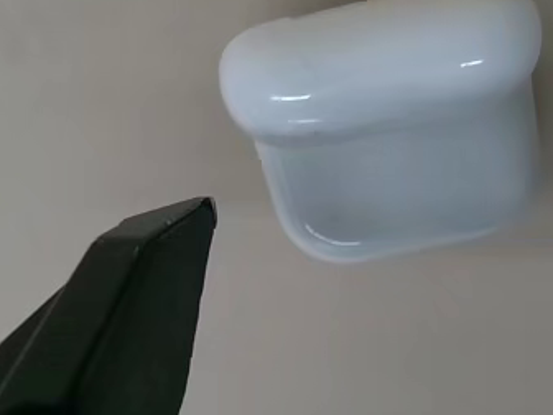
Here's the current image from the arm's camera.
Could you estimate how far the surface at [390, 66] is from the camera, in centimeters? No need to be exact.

~9 centimeters

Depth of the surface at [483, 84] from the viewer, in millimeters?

~85 millimeters

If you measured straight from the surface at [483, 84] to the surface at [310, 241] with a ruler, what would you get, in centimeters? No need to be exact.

~4 centimeters

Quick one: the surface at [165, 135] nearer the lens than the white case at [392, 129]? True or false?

False

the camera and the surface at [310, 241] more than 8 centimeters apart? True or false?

True

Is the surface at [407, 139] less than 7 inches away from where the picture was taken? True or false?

True

